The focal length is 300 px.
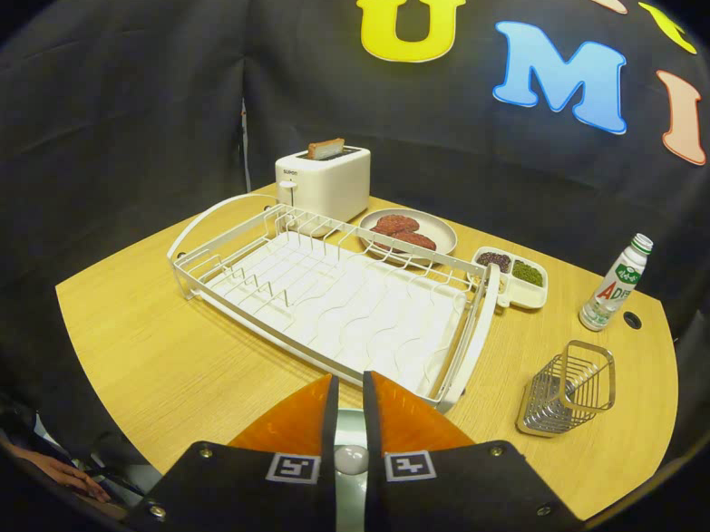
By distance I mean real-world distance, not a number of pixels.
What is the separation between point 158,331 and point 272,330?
196mm

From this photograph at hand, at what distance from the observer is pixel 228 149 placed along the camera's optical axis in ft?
3.141

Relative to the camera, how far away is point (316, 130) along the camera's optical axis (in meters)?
0.844

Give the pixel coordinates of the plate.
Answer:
[350,425]

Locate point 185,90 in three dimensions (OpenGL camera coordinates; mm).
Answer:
(-534, 629, -657)

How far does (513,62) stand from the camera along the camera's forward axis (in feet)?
1.525

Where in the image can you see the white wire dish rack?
[480,321]

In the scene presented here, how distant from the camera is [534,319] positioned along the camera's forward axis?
1.348ft

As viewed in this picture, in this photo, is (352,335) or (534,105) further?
(534,105)

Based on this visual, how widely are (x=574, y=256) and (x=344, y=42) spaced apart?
95.3 centimetres

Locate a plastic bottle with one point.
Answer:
(615, 285)

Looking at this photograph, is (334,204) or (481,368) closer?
(481,368)

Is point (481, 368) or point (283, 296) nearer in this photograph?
point (481, 368)

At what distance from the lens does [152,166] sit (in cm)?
71.3

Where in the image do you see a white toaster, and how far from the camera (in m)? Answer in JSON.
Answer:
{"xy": [323, 180], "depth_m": 0.496}

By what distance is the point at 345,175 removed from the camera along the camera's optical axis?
0.545m

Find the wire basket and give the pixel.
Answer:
[569,389]

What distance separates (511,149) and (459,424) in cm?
67.8

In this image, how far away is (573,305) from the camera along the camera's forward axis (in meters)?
0.441

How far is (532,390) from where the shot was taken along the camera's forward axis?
0.269 metres

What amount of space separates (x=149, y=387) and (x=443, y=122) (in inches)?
33.22

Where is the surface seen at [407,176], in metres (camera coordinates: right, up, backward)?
(0.147, 0.286, -0.785)

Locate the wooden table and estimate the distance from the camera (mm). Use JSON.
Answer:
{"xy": [147, 357], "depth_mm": 294}
